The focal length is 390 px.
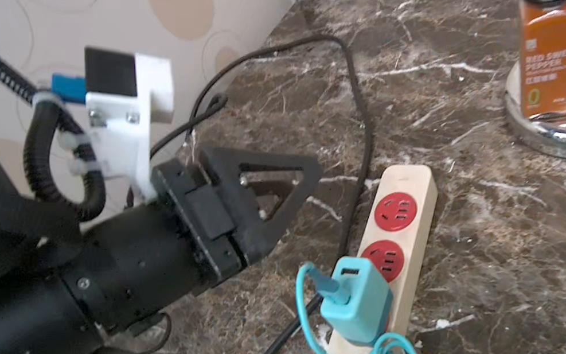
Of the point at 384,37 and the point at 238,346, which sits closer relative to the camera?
the point at 238,346

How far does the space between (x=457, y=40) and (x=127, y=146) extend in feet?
1.291

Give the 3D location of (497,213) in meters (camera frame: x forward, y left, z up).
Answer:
(0.289, -0.178, -0.026)

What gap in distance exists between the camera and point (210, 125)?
1.968 ft

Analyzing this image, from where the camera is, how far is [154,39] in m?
0.631

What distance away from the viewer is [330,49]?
1.893 feet

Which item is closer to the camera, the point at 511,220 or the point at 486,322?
the point at 486,322

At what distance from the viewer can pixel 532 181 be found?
0.290 meters

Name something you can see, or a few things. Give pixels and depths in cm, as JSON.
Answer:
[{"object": "red sweet pepper jar", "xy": [550, 54], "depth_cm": 25.8}]

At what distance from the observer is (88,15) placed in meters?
0.575

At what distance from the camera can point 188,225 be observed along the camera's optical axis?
21.7 cm

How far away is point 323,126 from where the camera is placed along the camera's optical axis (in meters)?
0.476

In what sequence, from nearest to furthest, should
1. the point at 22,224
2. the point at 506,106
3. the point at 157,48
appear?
the point at 22,224 < the point at 506,106 < the point at 157,48

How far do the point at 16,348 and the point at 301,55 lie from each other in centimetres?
49.6

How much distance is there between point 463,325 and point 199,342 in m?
0.241

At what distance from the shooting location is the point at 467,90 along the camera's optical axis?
395mm

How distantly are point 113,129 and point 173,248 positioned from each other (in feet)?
0.203

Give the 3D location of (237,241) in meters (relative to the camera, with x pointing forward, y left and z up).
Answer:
(0.223, 0.023, -0.034)
